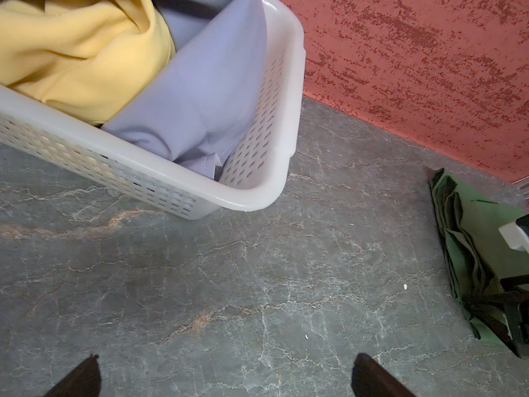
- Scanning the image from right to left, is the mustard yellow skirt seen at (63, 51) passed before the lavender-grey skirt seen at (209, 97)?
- no
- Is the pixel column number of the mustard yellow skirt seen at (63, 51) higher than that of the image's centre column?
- no
